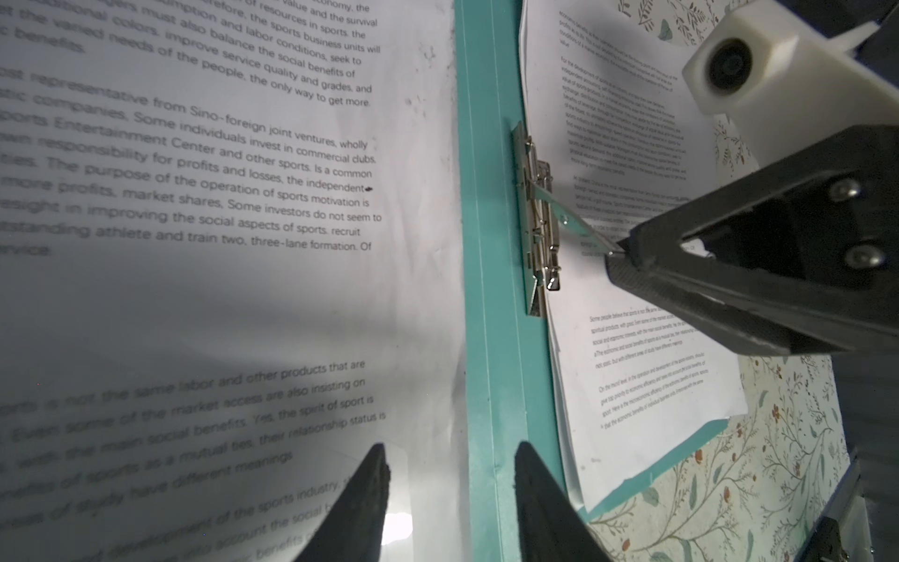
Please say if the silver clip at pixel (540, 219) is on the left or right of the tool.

right

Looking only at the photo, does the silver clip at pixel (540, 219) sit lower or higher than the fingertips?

higher

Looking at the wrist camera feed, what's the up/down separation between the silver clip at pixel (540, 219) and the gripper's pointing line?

up 0.040 m

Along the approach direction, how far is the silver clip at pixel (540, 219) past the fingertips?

0.102 m

